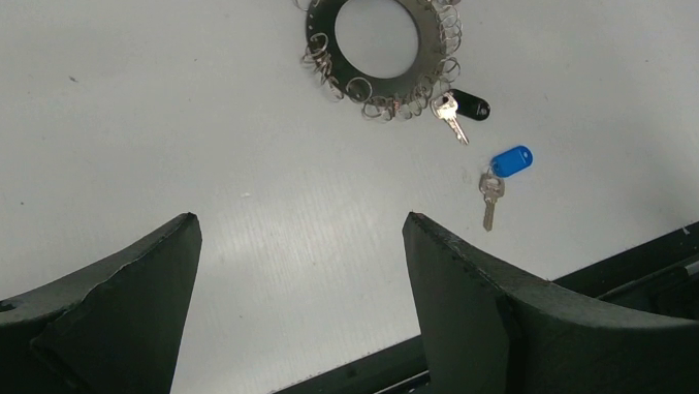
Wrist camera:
**Question:** If this photo were printed on thin paper and viewed from the printed side, on which side would the blue-capped key seen at (514, 160) be: left or right?
**Answer:** right

**Question:** To move the blue-capped key seen at (514, 160) toward the middle of the image, do I slide it right or left?
**Answer:** left

